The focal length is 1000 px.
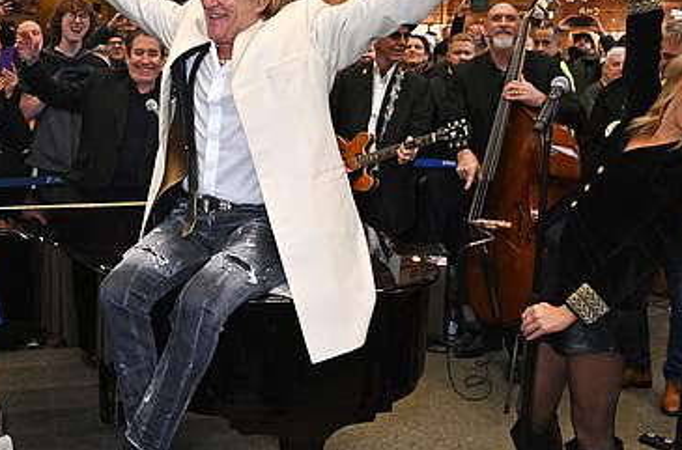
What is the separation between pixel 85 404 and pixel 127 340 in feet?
6.78

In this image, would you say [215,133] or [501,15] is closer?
[215,133]

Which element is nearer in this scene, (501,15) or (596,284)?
(596,284)

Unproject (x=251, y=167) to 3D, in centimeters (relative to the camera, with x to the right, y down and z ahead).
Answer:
(-24, -16, 269)

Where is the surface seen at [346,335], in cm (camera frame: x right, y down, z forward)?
(1, 28, 255)

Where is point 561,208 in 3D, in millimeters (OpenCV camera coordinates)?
(740, -58, 3481)

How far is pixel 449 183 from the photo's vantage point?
19.2 ft

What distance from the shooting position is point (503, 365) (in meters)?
5.42

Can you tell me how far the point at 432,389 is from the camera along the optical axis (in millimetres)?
4958

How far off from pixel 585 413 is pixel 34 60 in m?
3.16

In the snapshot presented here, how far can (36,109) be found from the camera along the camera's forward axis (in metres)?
5.11

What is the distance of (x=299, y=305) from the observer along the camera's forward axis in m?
2.50

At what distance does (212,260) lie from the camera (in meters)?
2.58

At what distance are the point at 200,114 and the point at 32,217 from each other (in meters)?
1.35

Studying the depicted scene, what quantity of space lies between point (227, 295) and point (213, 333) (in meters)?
0.10

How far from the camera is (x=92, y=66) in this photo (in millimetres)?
5473

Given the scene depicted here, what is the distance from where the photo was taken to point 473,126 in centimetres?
539

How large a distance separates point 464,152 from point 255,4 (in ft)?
7.90

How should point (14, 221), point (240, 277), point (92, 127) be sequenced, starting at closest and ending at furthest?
1. point (240, 277)
2. point (14, 221)
3. point (92, 127)

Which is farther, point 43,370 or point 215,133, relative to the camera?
point 43,370

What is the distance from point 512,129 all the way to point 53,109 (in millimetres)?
2309

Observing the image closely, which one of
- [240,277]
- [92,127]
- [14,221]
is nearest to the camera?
[240,277]

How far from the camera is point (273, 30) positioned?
2568 mm
